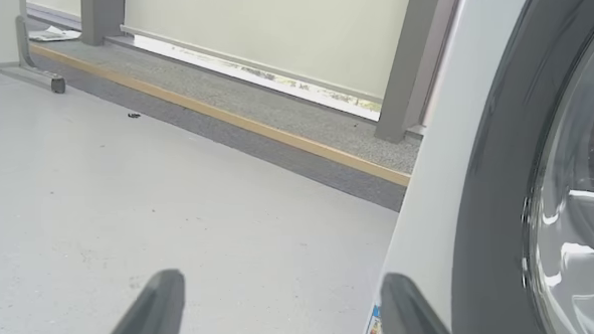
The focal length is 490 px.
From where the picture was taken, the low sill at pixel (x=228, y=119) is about 1.55 metres away.
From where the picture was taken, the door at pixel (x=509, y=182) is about 0.52 metres away.
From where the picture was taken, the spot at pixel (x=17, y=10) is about 1.63 metres away.
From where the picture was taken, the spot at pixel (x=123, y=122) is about 1.61 metres away.
